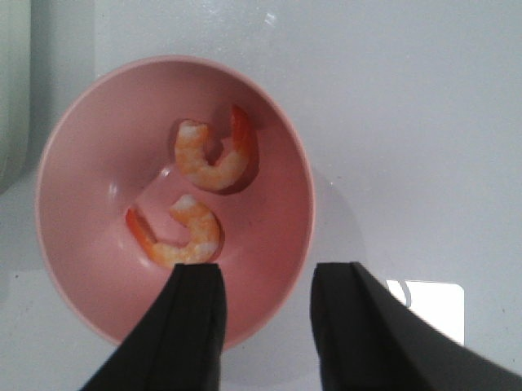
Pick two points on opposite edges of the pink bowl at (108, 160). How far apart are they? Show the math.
Real size ≈ 13.4 cm
Edges: (37, 193), (313, 207)
Size in pixels = √((313 − 37)² + (207 − 193)²) = 276 px
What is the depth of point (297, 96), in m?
0.236
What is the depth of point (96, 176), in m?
0.219
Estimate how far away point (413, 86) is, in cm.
22.6
